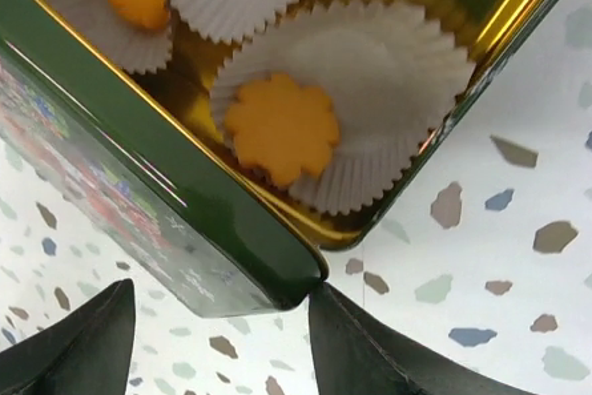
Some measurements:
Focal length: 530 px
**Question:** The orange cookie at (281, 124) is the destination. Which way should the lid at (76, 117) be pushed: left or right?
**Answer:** right

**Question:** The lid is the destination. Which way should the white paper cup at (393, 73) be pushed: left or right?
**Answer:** left

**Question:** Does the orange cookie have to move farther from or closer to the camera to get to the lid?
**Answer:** closer

